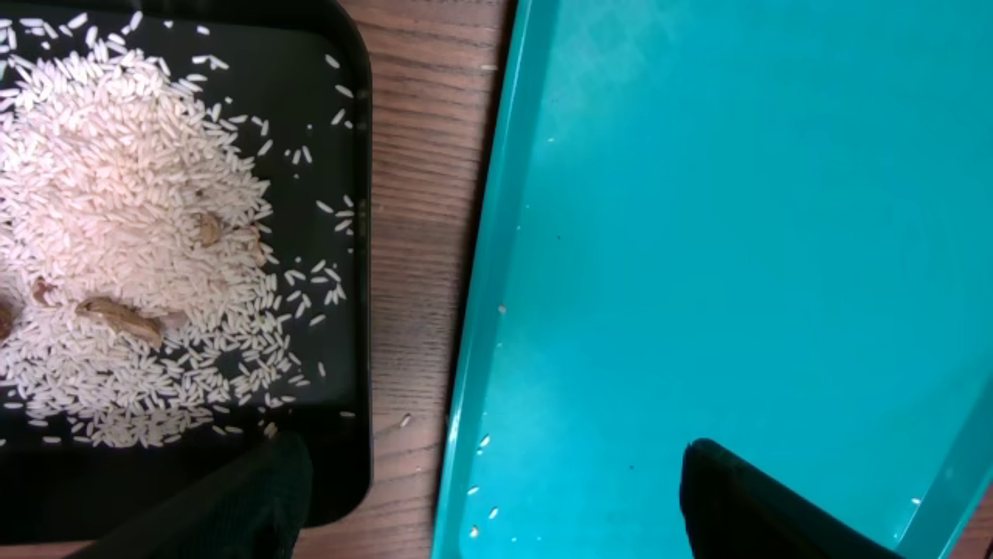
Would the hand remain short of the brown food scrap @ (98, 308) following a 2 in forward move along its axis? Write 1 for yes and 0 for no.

1

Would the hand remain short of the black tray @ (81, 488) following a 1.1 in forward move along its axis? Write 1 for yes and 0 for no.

1

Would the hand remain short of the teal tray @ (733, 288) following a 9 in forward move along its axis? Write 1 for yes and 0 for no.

0

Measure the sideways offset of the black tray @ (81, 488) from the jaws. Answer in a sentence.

The off-center distance of the black tray @ (81, 488) from the gripper centerline is 164 mm left.

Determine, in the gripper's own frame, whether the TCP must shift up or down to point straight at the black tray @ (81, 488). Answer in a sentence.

To aim directly at the black tray @ (81, 488), the end effector must shift, in its own frame, down.

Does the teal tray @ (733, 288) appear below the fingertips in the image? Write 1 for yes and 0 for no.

0.

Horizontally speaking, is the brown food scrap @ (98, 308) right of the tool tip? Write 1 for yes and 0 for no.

0

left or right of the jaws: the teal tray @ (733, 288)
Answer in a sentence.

Relative to the gripper, the teal tray @ (733, 288) is on the right.

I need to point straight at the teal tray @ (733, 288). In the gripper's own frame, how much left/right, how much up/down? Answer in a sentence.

The in-plane displacement from the gripper axis to the teal tray @ (733, 288) amounts to 106 mm right and 30 mm down.

